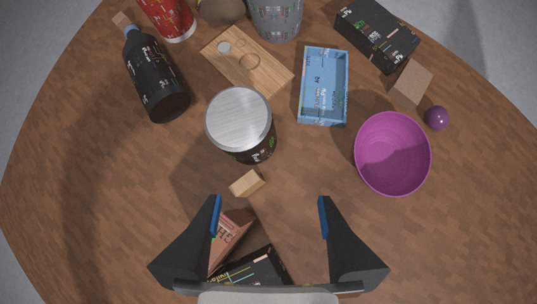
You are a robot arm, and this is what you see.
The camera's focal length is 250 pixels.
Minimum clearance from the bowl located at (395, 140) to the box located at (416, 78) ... 4 cm
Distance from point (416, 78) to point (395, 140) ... 11 cm
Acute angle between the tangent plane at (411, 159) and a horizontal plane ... 53 degrees
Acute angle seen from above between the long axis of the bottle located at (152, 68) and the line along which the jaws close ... 55 degrees
